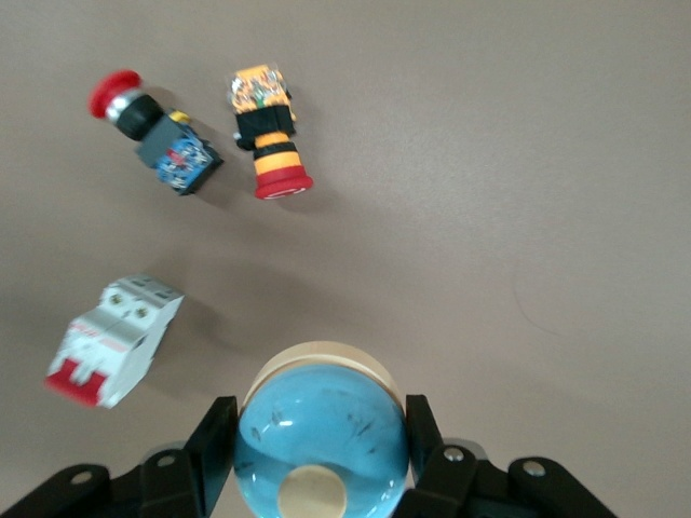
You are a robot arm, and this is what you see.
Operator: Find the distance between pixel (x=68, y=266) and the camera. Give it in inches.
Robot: Approximately 11.7 in.
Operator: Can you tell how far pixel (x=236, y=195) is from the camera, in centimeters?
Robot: Approximately 28.9 cm.
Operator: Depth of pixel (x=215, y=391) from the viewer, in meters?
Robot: Approximately 0.315 m.
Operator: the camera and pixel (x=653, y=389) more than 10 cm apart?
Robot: Yep.
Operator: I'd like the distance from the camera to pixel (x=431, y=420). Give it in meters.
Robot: Approximately 0.134 m.
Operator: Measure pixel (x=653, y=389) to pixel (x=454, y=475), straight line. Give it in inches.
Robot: Approximately 11.8 in.
